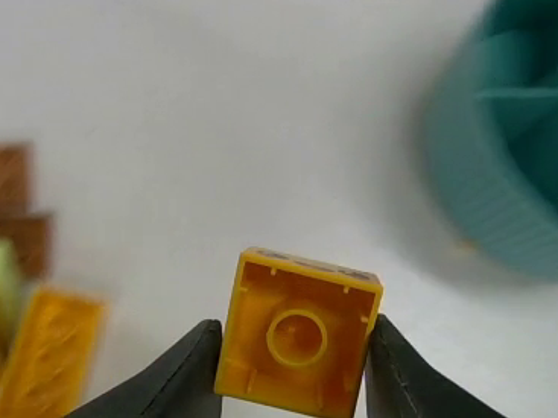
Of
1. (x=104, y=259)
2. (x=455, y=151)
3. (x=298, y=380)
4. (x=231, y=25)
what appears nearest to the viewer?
(x=298, y=380)

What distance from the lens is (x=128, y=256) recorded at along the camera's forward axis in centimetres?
30.7

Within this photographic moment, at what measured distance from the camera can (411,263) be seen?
320mm

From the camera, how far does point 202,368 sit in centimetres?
11.6

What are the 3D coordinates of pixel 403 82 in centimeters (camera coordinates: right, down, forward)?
(7.2, -7.2, 34.8)

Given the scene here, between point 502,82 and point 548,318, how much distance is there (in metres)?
0.132

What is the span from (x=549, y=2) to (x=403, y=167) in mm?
111

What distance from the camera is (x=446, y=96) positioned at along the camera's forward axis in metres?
0.282

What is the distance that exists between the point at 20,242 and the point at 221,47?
0.485 feet

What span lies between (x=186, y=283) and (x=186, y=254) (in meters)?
0.015

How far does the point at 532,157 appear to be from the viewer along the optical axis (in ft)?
0.933

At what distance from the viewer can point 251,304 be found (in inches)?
5.41

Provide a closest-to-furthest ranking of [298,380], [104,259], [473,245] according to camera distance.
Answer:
[298,380], [104,259], [473,245]

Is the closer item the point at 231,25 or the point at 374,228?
the point at 374,228

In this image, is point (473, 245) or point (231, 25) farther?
point (231, 25)

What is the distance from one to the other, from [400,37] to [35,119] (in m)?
0.207

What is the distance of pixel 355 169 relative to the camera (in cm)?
33.1

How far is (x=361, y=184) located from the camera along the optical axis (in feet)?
1.079

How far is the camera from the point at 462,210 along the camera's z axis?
0.288 meters

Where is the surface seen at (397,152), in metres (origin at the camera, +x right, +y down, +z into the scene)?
(0.067, -0.031, 0.336)

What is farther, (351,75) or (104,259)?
(351,75)

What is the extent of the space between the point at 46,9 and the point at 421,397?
31.9cm

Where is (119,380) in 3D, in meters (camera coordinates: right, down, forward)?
(-0.077, 0.083, 0.290)
